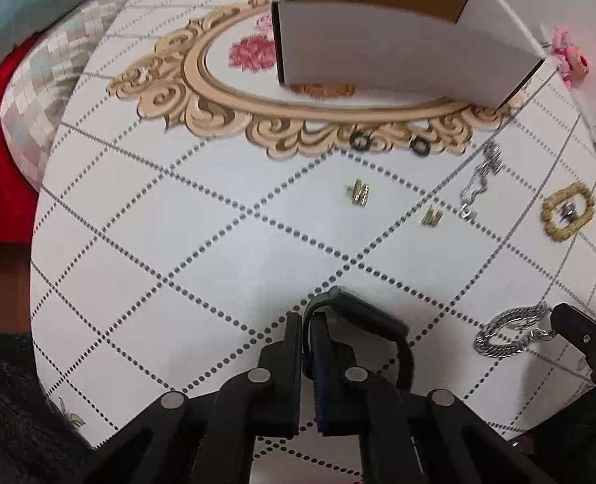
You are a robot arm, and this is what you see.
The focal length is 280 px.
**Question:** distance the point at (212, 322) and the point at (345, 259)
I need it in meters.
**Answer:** 0.079 m.

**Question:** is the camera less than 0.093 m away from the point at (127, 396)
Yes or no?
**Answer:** No.

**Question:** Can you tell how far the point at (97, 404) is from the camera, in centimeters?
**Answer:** 12.9 cm.

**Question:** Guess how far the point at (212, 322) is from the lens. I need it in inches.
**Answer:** 5.5 in.

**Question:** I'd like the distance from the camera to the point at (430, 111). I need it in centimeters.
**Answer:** 16.4 cm.

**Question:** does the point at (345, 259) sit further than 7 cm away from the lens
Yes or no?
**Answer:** Yes.

